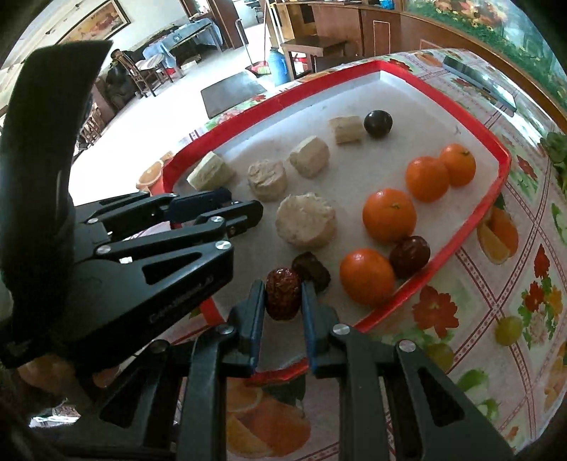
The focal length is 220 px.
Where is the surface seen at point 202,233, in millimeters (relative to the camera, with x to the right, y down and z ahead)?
(-36, 0, 94)

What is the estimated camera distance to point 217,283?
0.274ft

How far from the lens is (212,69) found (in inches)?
83.18

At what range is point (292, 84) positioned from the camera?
229mm

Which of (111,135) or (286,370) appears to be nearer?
(286,370)

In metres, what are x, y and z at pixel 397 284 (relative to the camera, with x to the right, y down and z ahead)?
(0.070, 0.031, 0.115)

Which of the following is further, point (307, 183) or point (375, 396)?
point (307, 183)

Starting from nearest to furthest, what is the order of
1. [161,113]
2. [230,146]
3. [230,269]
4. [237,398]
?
[230,269], [237,398], [230,146], [161,113]

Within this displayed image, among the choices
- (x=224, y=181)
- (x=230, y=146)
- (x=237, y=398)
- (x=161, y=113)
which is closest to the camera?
(x=237, y=398)

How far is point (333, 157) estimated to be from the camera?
0.560 ft

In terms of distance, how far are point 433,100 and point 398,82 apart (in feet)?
0.167

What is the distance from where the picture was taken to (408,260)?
0.351ft

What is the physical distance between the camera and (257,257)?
14.9 centimetres

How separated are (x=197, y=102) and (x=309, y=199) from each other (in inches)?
87.34

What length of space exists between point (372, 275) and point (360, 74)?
0.780ft

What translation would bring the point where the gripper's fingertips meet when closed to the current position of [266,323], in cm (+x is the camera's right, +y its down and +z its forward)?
(-1.0, 2.1, 0.2)

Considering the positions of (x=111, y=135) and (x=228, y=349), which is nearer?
(x=228, y=349)

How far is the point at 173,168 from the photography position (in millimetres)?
183

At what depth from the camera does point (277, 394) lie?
11.2cm

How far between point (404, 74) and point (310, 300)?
267 mm

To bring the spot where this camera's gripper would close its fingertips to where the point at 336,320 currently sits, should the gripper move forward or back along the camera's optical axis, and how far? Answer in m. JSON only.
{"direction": "back", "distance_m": 0.045}

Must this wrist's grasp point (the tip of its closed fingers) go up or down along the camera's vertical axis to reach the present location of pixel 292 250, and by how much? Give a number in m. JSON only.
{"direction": "up", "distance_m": 0.025}

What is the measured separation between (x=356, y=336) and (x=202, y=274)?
6.1 centimetres

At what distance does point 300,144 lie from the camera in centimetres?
15.2

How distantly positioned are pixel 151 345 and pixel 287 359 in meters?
0.085

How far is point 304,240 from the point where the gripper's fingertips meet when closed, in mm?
36

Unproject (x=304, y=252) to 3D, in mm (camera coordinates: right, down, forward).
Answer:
(15, 12, 144)
